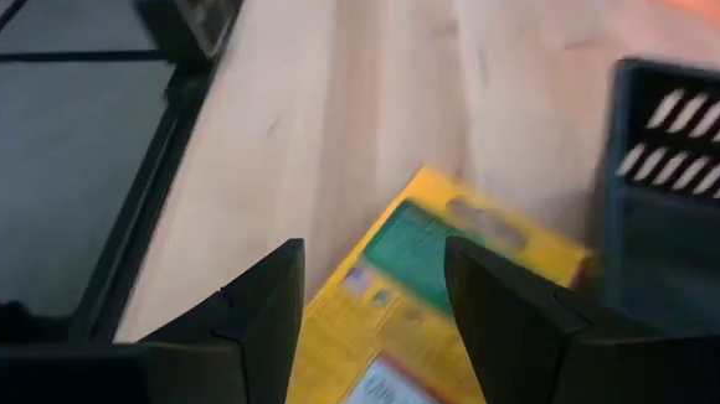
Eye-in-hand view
Depth estimate for the spot at (26, 109), please. [centimetres] A rough figure will do. Spell it out.
one hundred forty-three centimetres
The spot at (448, 233) to the spot at (346, 81), how far (centimetres)? A rough figure will do. Spell it out.
eleven centimetres
Can you tell if the spot at (448, 233) is more than 10 centimetres away from the camera? (yes/no)
yes
Depth check: which is nearer the camera, the spot at (618, 164) or the box at (416, 249)?
the spot at (618, 164)
How much farther than the spot at (632, 314) is the spot at (346, 81) from the camera (centimetres)? A rough figure will do. Spell it out.
seven centimetres
Estimate the true distance between the box at (416, 249) and the spot at (627, 79). [centimetres] A rough figure will do. Spell it out.
nine centimetres
Give the depth of the spot at (329, 295) relative to the camera. [centimetres] A rough figure will do. Spell it out.
fifteen centimetres
what is distance of the spot at (627, 79) to the camera
[centimetres] A rough figure will do. Spell it out.
fourteen centimetres
